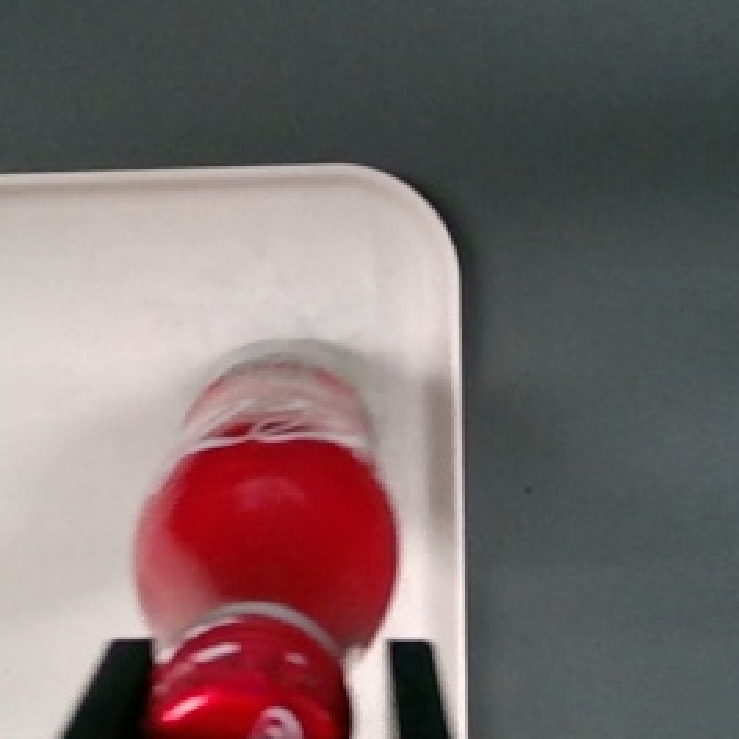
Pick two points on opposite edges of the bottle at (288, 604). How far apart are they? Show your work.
Real size ~ 4.1 cm
Endpoints: (142, 604), (386, 604)
Size in pixels = 386 - 142 = 244 px
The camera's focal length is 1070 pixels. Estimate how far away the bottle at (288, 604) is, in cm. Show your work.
Distance from the camera = focal length * real size / size in pixels = 1070 * 4.1 / 244 = 18.0 cm
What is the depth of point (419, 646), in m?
0.147
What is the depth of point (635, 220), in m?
0.314
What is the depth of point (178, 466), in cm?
19.2
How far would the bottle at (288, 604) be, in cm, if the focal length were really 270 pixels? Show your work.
Distance from the camera = focal length * real size / size in pixels = 270 * 4.1 / 244 = 4.5 cm
